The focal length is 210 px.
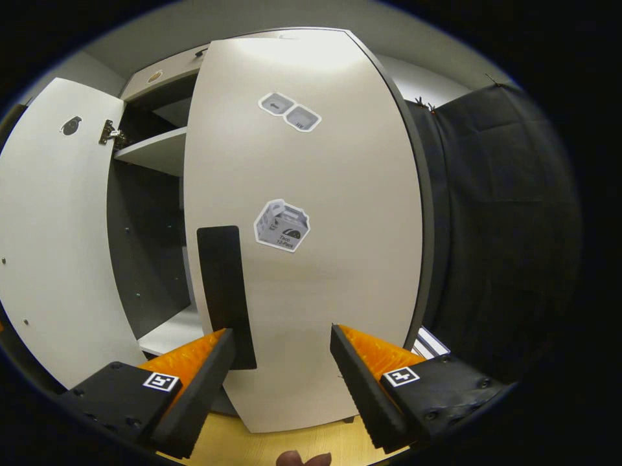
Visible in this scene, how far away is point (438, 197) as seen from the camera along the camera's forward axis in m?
0.905

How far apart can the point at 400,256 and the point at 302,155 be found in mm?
152

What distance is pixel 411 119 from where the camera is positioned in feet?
0.693

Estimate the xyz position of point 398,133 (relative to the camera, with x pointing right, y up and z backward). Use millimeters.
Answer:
(108, 131, -205)

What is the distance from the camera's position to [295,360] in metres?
0.186

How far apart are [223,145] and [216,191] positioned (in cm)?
5.0

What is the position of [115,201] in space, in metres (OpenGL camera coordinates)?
(-0.370, 0.075, -0.264)

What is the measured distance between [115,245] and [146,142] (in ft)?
0.759

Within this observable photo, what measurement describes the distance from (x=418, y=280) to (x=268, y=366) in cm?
20.3

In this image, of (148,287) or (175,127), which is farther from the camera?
(175,127)

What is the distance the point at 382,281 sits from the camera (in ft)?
0.667

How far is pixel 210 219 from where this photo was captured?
0.524 feet

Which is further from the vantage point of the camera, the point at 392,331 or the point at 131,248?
the point at 131,248

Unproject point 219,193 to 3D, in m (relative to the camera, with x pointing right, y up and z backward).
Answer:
(-0.076, 0.038, -0.161)

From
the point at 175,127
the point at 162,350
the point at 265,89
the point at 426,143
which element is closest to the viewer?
the point at 265,89

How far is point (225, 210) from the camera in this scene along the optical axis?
0.532ft

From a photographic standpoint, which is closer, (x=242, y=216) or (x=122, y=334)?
(x=242, y=216)

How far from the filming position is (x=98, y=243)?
21.5cm

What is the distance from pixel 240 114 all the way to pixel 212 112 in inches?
1.12

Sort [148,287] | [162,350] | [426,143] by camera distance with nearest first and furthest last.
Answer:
[162,350]
[148,287]
[426,143]

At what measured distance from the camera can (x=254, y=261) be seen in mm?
170

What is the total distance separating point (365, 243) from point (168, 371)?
0.625ft

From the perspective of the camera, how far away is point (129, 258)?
30.0 cm
